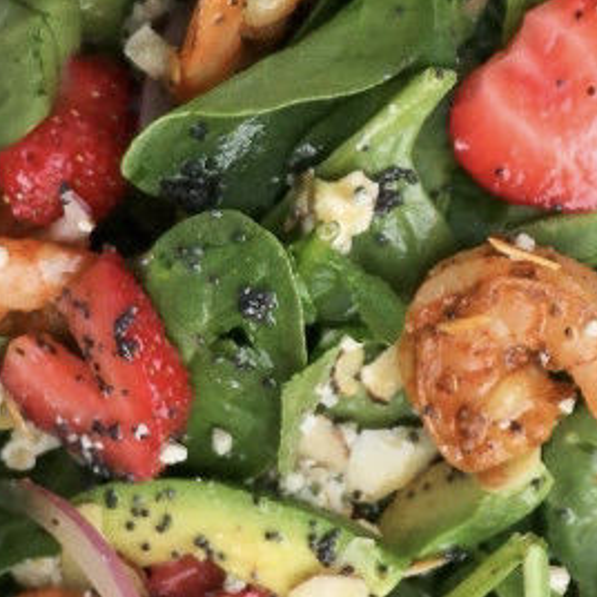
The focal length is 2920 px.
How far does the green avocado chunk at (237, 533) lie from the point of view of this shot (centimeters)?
Somewhere near 48.0 cm.
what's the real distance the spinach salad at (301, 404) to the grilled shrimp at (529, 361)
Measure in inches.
It comes to 1.6 in.
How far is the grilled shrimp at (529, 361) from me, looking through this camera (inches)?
The depth is 18.1 in.
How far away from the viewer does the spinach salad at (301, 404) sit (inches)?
That's 18.8 in.
